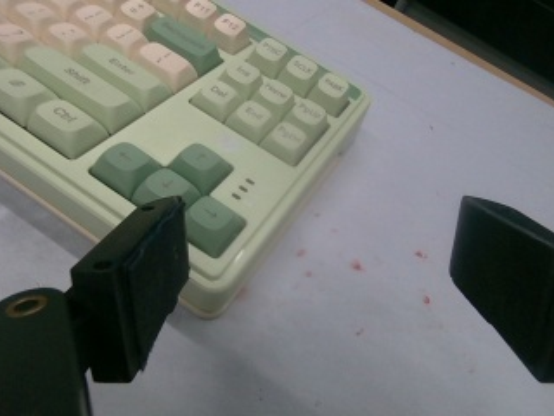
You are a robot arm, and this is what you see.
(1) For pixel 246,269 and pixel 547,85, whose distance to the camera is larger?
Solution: Pixel 547,85.
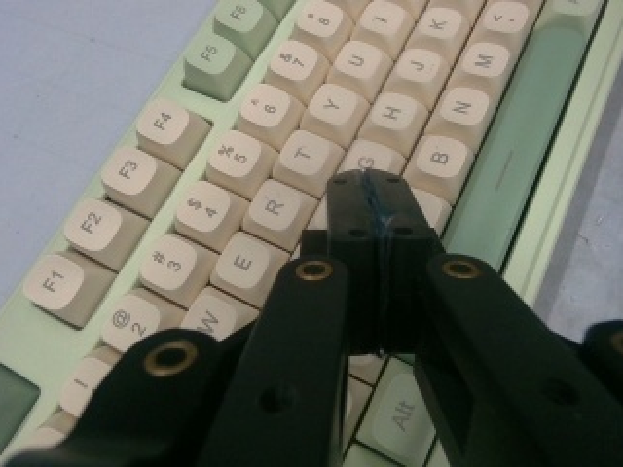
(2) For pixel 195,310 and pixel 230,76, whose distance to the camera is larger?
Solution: Pixel 230,76.
